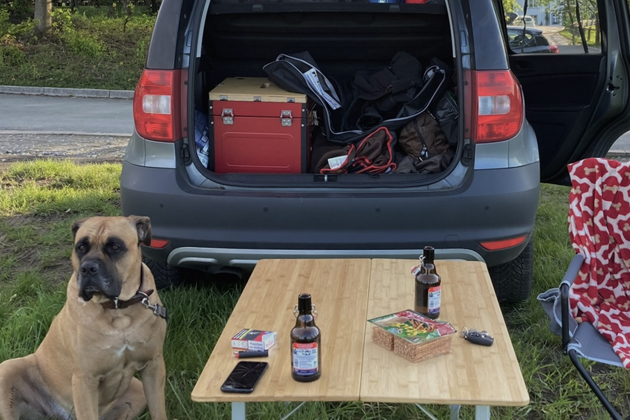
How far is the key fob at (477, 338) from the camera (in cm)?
209.4
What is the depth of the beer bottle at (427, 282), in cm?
233.0
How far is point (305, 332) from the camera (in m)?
1.894
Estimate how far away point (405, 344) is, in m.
2.018
